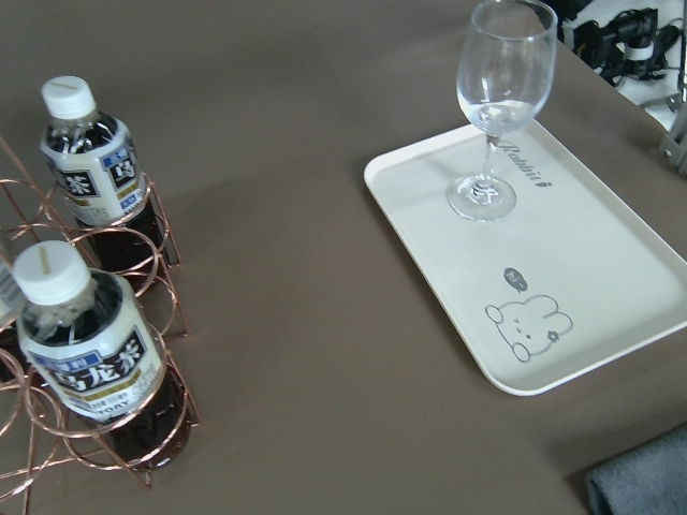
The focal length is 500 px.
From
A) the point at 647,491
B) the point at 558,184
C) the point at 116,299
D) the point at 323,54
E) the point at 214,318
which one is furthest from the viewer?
the point at 323,54

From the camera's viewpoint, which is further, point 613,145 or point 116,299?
point 613,145

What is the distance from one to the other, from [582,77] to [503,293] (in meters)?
0.36

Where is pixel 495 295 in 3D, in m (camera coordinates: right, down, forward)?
(0.140, 0.037, 0.463)

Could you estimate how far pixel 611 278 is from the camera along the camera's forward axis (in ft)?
1.52

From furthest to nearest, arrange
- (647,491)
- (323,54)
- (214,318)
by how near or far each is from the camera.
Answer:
(323,54) → (214,318) → (647,491)

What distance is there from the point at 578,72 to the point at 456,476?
0.55 meters

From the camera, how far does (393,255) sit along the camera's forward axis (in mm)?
502

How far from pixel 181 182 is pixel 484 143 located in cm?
36.3

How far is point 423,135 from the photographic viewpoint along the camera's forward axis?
609 mm

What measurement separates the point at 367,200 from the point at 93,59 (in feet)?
1.78

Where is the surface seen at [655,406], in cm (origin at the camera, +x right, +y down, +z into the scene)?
(24.5, 11.9, 39.0)

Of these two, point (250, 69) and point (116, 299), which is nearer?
point (116, 299)

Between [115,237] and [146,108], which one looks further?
[146,108]

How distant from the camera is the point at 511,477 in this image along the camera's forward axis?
1.207ft

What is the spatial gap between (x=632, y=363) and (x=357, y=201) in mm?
304

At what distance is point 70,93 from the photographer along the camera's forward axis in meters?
0.34

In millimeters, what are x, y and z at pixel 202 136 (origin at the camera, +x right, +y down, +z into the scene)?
(-185, -154, 643)

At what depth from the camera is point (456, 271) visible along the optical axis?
0.48 meters

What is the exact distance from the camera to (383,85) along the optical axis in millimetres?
679

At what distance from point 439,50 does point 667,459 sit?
580 millimetres

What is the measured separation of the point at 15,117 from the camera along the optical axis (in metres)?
0.71

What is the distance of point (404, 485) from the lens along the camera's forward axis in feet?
1.22
